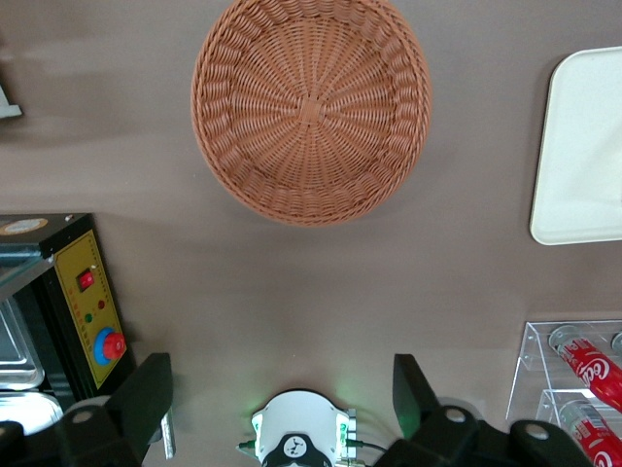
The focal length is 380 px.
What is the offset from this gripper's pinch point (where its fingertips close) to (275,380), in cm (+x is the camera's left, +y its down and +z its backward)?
(5.9, 21.5, -54.3)

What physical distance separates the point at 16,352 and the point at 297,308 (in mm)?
429

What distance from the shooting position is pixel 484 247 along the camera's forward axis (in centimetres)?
58.5

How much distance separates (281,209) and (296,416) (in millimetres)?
375

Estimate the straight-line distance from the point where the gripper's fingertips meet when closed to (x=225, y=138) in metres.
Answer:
0.402

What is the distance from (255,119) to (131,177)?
0.689ft

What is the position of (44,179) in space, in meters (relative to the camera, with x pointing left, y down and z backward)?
(0.405, -0.089, -0.563)

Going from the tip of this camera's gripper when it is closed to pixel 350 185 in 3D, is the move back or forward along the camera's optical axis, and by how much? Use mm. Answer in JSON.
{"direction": "forward", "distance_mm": 366}

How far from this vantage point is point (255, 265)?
0.610 metres

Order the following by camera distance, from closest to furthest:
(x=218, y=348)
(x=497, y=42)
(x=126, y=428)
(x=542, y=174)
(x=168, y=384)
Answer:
1. (x=126, y=428)
2. (x=168, y=384)
3. (x=497, y=42)
4. (x=542, y=174)
5. (x=218, y=348)

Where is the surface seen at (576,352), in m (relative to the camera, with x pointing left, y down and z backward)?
(-0.405, 0.175, -0.576)

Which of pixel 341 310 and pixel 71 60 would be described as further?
pixel 341 310

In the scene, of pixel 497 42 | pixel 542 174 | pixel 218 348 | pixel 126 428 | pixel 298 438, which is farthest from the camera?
pixel 218 348

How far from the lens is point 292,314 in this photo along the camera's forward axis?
0.646 metres

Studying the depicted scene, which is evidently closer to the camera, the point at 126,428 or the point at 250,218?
the point at 126,428

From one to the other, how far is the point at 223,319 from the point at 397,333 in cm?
30.5

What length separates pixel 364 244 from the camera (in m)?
0.590

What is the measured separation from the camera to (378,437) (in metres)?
0.758

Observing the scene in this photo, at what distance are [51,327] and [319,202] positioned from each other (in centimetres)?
40.2

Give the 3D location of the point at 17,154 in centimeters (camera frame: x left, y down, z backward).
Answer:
(43.3, -12.3, -54.9)

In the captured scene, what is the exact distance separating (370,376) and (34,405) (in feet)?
1.822

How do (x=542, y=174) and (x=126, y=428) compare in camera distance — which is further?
(x=542, y=174)

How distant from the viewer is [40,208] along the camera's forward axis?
0.582 metres

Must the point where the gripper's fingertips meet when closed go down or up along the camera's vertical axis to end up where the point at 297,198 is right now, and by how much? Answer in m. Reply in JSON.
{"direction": "up", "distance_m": 0.108}

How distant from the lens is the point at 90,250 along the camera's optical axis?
0.571 metres

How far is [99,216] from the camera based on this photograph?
584 millimetres

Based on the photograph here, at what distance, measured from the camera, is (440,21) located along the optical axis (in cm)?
46.5
